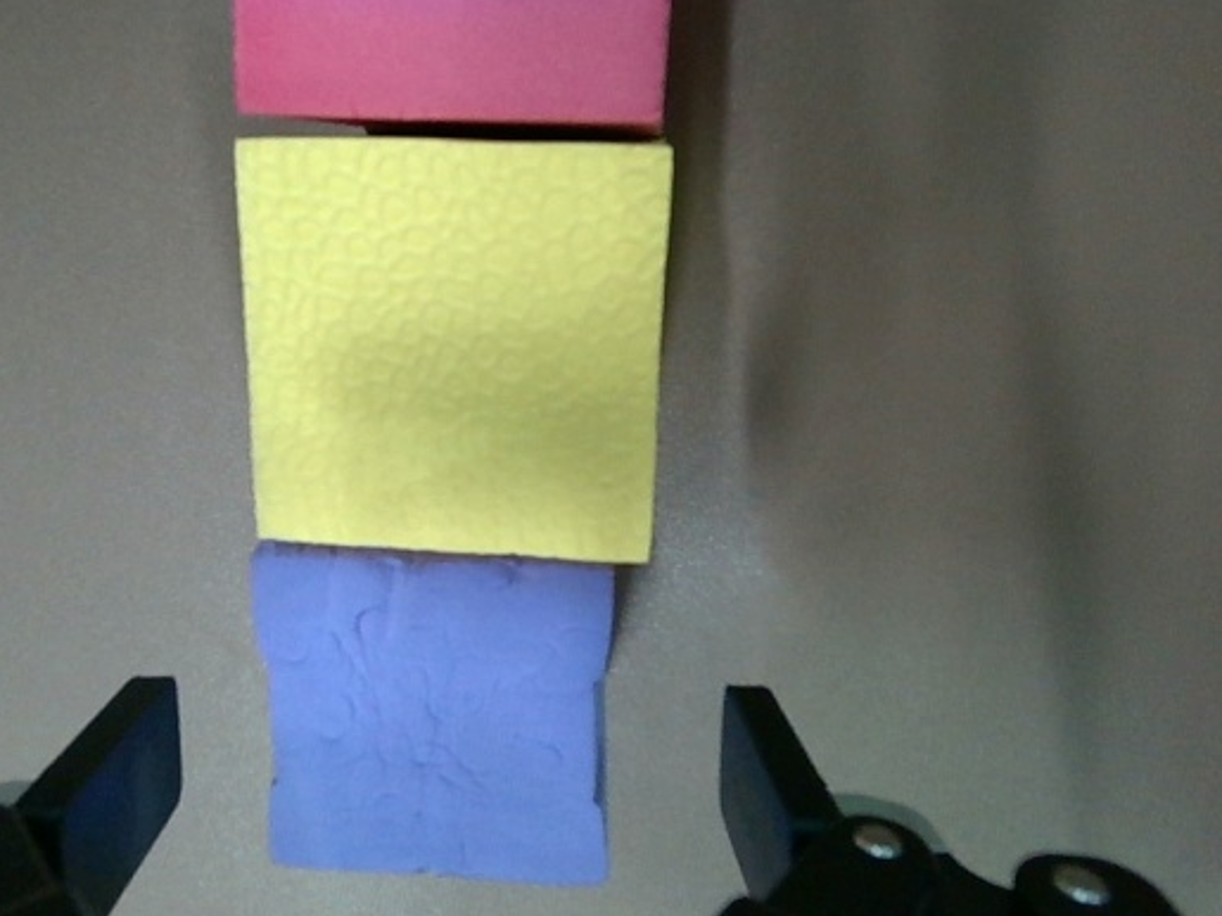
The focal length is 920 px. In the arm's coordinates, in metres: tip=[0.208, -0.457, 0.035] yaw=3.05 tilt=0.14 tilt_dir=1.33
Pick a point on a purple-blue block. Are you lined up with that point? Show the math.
Purple-blue block: pixel (437, 682)
Spot straight below the gripper: (452, 732)
Offset right in the picture ~ -0.001 m
Offset up in the picture ~ 0.020 m
Picture right, in the arm's axes = (cos(yaw), sin(yaw)) = (cos(3.05), sin(3.05)) = (-0.996, 0.091)
Picture up, in the arm's axes = (-sin(yaw), cos(yaw)) = (-0.091, -0.996)
Move = offset right * picture right + offset up * picture up = -0.001 * (-0.996, 0.091) + 0.020 * (-0.091, -0.996) = (-0.001, -0.020) m
Goal = tip + move = (0.208, -0.457) + (-0.001, -0.020) = (0.207, -0.477) m
Length of the move = sqrt((-0.001)**2 + (-0.020)**2) = 0.02002 m
Lined up (within 0.02 m)? 0.02002 >= 0.02, so no
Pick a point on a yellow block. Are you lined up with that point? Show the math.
Yellow block: pixel (452, 297)
Spot straight below the gripper: (452, 732)
Offset right in the picture ~ 0.004 m
Offset up in the picture ~ 0.081 m
Picture right, in the arm's axes = (cos(yaw), sin(yaw)) = (cos(3.05), sin(3.05)) = (-0.996, 0.091)
Picture up, in the arm's axes = (-sin(yaw), cos(yaw)) = (-0.091, -0.996)
Move = offset right * picture right + offset up * picture up = 0.004 * (-0.996, 0.091) + 0.081 * (-0.091, -0.996) = (-0.011, -0.080) m
Goal = tip + move = (0.208, -0.457) + (-0.011, -0.080) = (0.197, -0.537) m
Length of the move = sqrt((-0.011)**2 + (-0.080)**2) = 0.081 m
Lined up (within 0.02 m)? 0.081 >= 0.02, so no
